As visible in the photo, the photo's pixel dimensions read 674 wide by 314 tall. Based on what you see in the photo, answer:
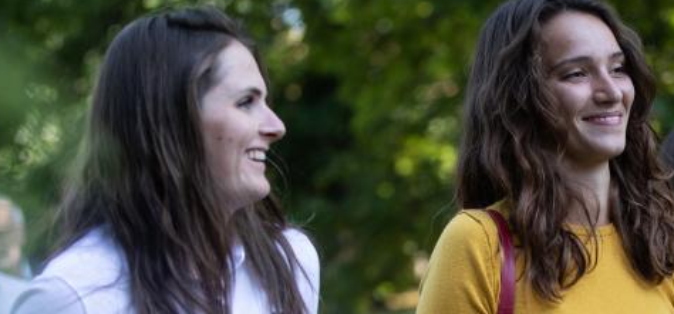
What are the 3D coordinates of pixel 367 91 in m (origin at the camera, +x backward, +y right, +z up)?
(-13.27, 0.27, 0.58)

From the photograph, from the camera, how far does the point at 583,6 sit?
3146 mm

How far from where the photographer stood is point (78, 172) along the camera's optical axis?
2635 millimetres

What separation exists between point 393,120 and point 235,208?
37.7 ft

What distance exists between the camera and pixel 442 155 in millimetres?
15628

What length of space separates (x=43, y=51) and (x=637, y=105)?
1262 millimetres

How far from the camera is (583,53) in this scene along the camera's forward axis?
10.1 ft

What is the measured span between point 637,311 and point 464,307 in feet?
1.22

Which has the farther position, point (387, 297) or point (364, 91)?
point (387, 297)

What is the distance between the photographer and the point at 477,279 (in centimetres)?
289

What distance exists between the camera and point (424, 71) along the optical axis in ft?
42.6

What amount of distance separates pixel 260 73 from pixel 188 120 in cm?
25

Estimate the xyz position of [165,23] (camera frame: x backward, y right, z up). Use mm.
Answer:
(-2711, -304, 237)

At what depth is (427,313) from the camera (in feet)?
9.65

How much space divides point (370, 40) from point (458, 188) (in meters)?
9.92

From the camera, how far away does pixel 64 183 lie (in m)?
2.59

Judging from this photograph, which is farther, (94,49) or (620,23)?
(94,49)

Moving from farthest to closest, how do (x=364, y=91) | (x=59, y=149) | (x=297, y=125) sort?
(x=297, y=125) > (x=364, y=91) > (x=59, y=149)

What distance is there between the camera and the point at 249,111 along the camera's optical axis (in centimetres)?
270

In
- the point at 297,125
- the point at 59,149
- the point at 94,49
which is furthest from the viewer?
the point at 297,125

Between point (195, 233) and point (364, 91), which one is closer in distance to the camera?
point (195, 233)

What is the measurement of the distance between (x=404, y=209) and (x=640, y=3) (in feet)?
14.1

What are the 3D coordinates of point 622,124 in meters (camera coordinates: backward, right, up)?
(-3.04, 0.58, 0.07)
